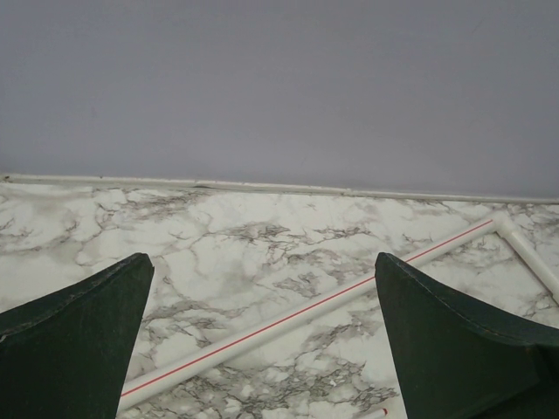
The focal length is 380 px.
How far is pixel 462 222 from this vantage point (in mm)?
707

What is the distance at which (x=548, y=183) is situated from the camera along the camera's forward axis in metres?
0.77

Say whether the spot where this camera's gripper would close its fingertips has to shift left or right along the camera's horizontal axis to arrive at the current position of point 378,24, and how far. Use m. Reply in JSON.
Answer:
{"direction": "right", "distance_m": 0.120}

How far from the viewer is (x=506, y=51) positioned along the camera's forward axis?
48.2 cm

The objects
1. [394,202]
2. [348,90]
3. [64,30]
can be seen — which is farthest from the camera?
[394,202]

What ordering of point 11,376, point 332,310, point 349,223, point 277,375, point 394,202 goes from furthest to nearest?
point 394,202
point 349,223
point 332,310
point 277,375
point 11,376

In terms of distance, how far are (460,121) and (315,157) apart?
0.756 feet

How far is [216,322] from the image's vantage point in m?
0.49

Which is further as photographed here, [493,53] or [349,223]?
[349,223]

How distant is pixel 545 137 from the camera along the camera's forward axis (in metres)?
0.64

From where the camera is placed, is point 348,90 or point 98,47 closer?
point 98,47

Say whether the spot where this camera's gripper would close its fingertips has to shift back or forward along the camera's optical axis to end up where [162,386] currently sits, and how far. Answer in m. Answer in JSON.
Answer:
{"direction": "forward", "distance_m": 0.275}

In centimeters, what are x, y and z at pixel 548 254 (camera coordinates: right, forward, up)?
(51.2, 71.1, -8.6)

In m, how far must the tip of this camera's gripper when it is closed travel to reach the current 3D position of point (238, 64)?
0.36

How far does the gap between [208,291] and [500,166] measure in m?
0.57

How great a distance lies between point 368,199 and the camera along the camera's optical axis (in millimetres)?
684

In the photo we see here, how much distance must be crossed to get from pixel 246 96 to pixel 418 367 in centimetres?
44.4

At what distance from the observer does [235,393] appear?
1.473 feet

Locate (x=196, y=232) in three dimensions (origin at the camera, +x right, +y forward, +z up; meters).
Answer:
(-0.123, 0.564, -0.035)

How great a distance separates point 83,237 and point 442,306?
1.732 feet

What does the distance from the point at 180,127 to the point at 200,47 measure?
0.13 m

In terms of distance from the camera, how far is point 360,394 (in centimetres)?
48.2

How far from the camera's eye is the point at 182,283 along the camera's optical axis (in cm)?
51.3

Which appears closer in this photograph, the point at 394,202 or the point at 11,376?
the point at 11,376

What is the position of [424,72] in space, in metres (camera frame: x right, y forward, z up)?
(0.190, 0.495, 0.179)

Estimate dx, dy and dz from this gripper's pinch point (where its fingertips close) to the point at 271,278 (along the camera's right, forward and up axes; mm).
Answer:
(-5, 400, -79)

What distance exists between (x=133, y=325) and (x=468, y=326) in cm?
10.3
